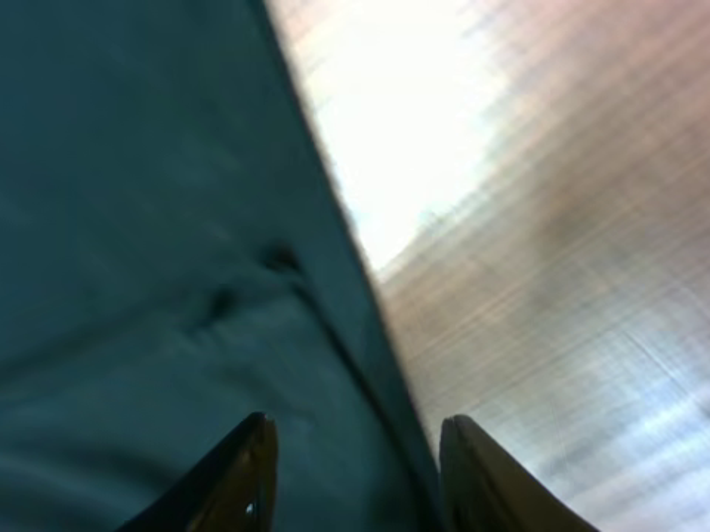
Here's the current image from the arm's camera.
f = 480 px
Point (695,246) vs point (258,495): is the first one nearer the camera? no
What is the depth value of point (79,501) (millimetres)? ~197 millimeters
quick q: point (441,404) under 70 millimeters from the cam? no
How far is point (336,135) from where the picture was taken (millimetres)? ~133 millimeters
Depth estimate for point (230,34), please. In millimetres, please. ~133 millimeters
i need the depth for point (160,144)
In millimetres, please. ~148 millimeters
